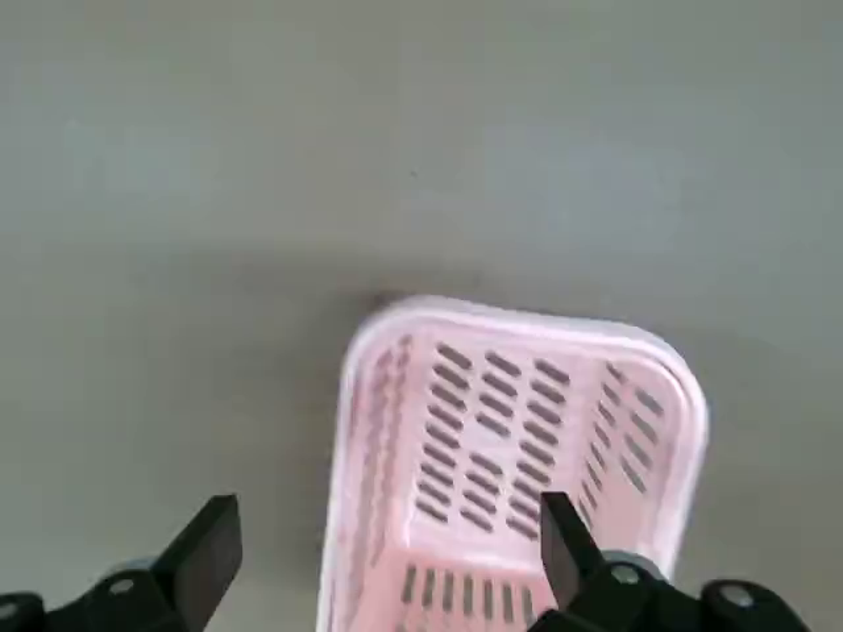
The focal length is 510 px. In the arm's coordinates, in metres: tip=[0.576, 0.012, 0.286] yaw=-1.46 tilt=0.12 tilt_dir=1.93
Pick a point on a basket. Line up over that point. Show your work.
Basket: pixel (514, 436)
Spot straight below the gripper: (454, 334)
Gap right in the picture ≈ 0.052 m
Gap up in the picture ≈ -0.088 m
Picture right, in the arm's axes = (cos(yaw), sin(yaw)) = (cos(-1.46), sin(-1.46)) = (0.111, -0.994)
Picture up, in the arm's axes = (-sin(yaw), cos(yaw)) = (0.994, 0.111)
Move = gap right × picture right + gap up × picture up = 0.052 × (0.111, -0.994) + (-0.088) × (0.994, 0.111) = (-0.082, -0.061) m
Target = tip + move = (0.576, 0.012) + (-0.082, -0.061) = (0.494, -0.049) m
Length of the move = √((-0.082)² + (-0.061)²) = 0.102 m
Lined up already (within 0.02 m)? 0.102 ≥ 0.02, so no
